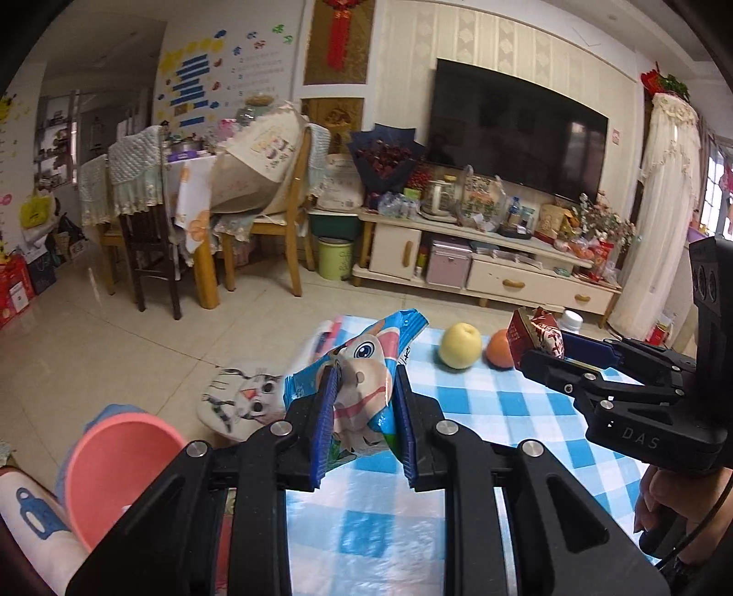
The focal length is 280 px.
the blue wrapper seen at (x=362, y=366) distance to camera - 0.103 meters
the surface at (x=206, y=352) distance to camera - 1.064 meters
the surface at (x=344, y=260) distance to camera - 1.673 meters
the surface at (x=134, y=228) distance to camera - 1.016 meters
the surface at (x=591, y=230) distance to camera - 1.394 meters
the surface at (x=603, y=379) distance to camera - 0.100 meters
the surface at (x=457, y=271) depth from viewpoint - 1.480 meters
est. distance the blue wrapper seen at (x=362, y=366) to the surface at (x=591, y=230) - 2.028 meters
